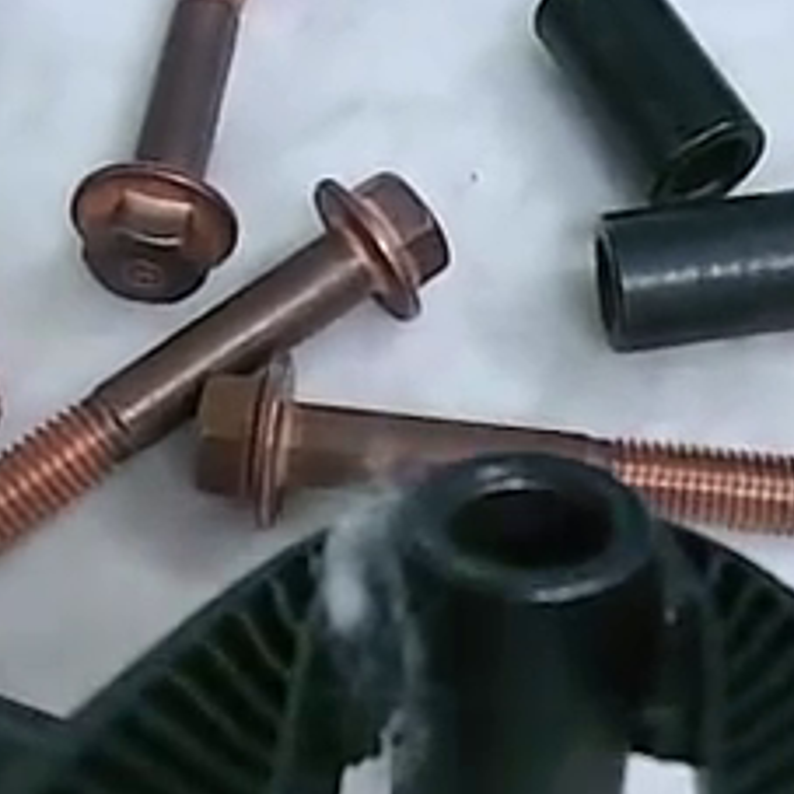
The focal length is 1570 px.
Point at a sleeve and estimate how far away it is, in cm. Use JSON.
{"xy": [508, 704], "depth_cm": 11.8}
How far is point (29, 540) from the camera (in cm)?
19.2
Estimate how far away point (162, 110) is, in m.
0.22
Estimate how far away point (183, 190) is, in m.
0.20
